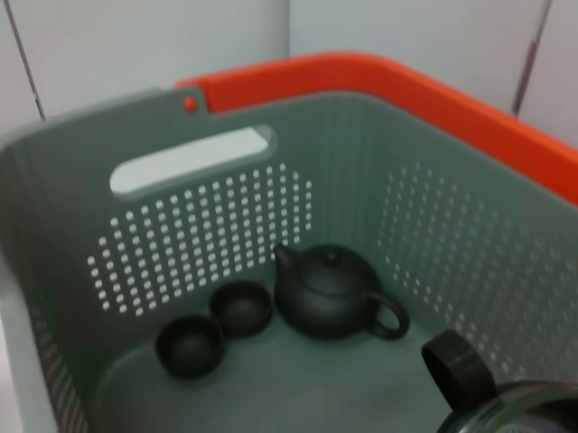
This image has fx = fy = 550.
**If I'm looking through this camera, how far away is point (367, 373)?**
15.2in, roughly.

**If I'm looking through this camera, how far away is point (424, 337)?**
16.0in, roughly.

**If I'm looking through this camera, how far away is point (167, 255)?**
14.7in, roughly.

